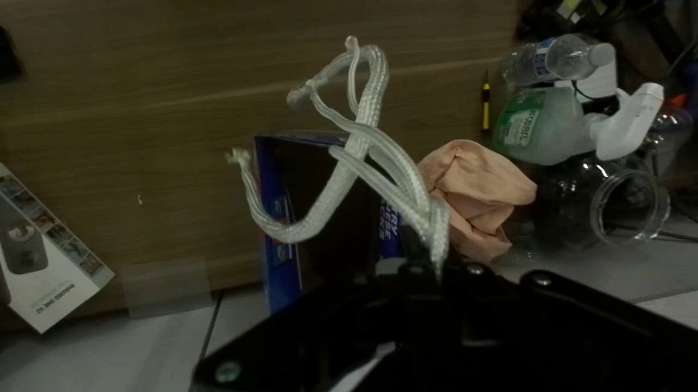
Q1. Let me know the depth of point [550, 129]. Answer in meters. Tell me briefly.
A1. Point [550, 129] sits 0.577 m from the camera.

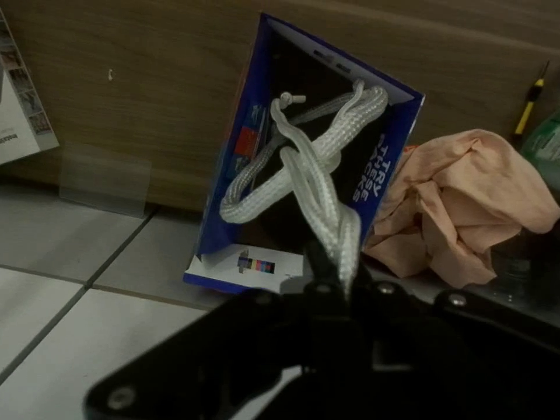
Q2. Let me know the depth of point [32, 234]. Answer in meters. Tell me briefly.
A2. Point [32, 234] sits 0.513 m from the camera.

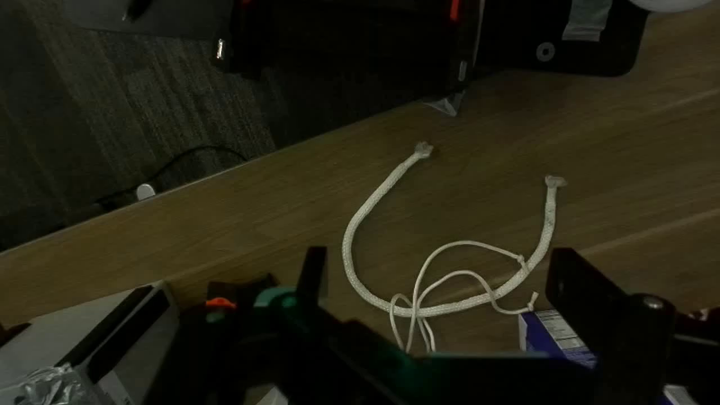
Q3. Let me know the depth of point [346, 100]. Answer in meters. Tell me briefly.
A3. Point [346, 100] sits 1.265 m from the camera.

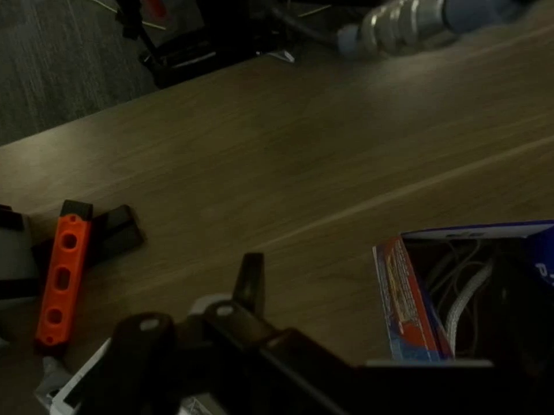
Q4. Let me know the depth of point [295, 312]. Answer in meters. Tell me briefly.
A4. Point [295, 312] sits 0.638 m from the camera.

